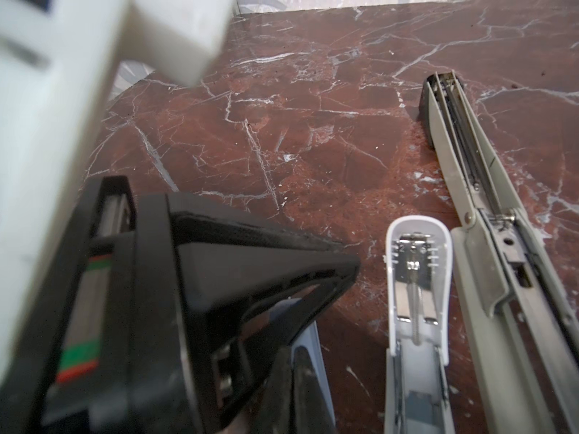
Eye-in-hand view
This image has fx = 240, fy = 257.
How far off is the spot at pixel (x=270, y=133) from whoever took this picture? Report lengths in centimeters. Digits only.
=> 25.5
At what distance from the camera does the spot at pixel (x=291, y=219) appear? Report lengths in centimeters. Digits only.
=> 18.3
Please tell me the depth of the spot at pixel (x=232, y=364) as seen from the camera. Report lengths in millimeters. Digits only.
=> 86
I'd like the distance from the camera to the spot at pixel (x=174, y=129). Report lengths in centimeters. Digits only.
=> 30.4
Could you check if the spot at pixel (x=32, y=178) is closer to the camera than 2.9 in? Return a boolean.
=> true
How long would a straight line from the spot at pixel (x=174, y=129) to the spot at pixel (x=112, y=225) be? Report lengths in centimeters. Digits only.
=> 26.2
